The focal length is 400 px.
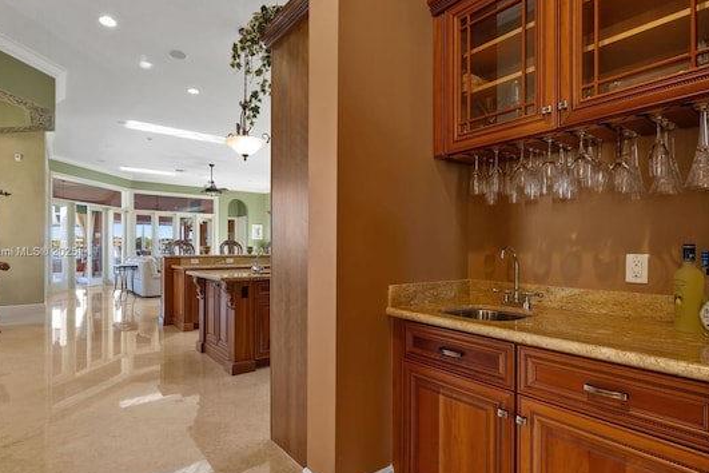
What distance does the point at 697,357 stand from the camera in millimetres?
1125

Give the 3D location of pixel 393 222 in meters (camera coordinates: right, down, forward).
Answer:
(0.18, -0.06, 1.92)

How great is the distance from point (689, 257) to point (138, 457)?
2.82 metres

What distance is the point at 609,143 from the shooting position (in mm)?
1900

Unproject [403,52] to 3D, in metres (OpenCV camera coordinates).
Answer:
(0.24, -0.89, 1.99)

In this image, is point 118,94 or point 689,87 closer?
point 689,87

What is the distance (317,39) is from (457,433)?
72.1 inches

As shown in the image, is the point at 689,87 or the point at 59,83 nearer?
the point at 689,87

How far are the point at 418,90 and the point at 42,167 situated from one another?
7.71 m

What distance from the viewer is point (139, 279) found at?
910 cm

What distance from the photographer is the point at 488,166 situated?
2.23 metres

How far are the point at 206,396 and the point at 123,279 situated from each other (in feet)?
25.9

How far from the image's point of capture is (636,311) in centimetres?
178

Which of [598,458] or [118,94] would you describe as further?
[118,94]

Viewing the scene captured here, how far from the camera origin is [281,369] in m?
2.39

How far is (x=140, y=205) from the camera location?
12.5 m

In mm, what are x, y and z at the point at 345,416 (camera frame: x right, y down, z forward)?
(-45, 801, 1736)

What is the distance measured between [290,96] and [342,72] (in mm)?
671

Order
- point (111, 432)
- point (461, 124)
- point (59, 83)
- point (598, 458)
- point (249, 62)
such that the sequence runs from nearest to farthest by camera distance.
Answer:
point (598, 458) → point (461, 124) → point (111, 432) → point (249, 62) → point (59, 83)

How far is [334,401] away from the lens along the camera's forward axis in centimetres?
171

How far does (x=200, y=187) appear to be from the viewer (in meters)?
13.8

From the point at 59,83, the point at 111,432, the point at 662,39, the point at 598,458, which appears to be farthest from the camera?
the point at 59,83

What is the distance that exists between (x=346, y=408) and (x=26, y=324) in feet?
21.2
